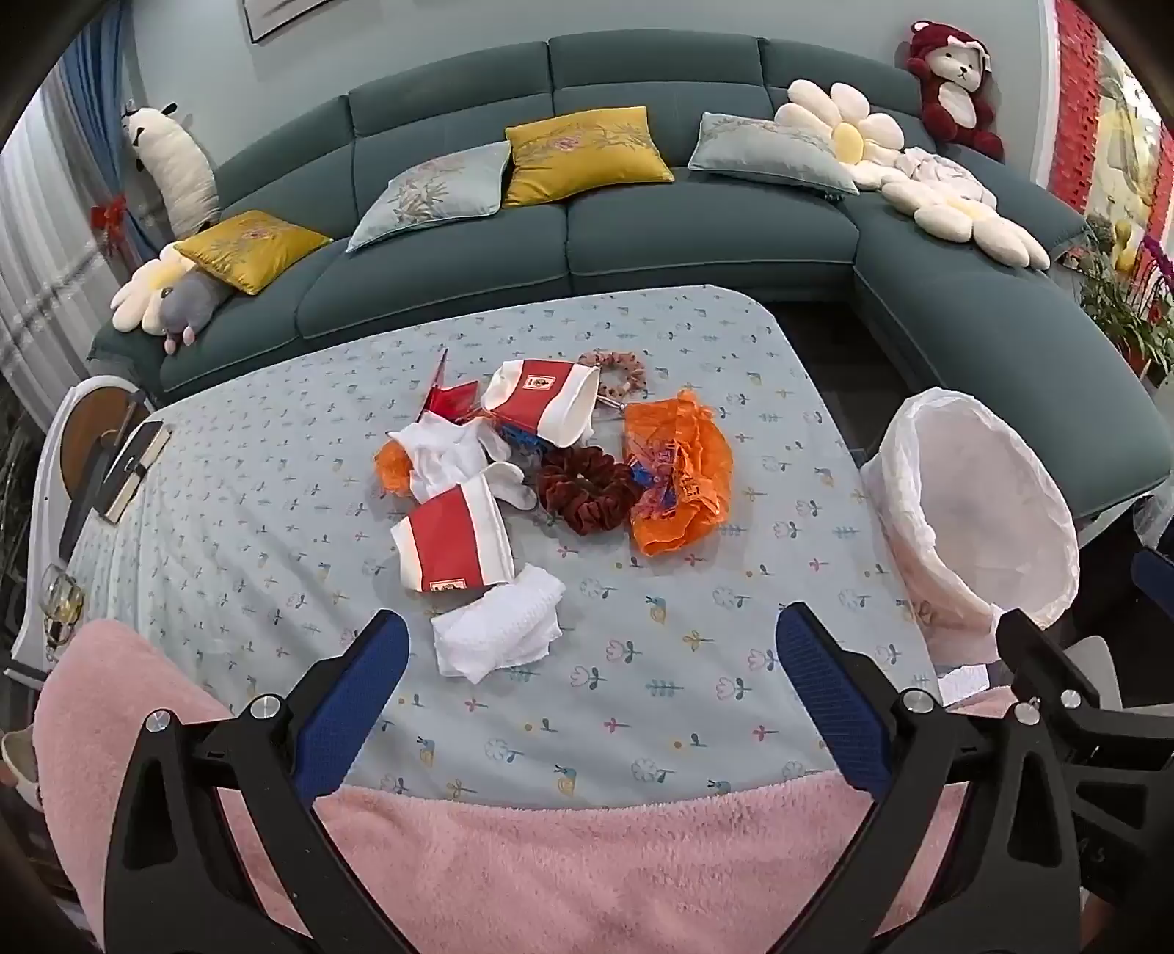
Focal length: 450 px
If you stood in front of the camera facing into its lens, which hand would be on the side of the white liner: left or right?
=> left
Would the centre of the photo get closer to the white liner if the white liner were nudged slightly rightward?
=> no
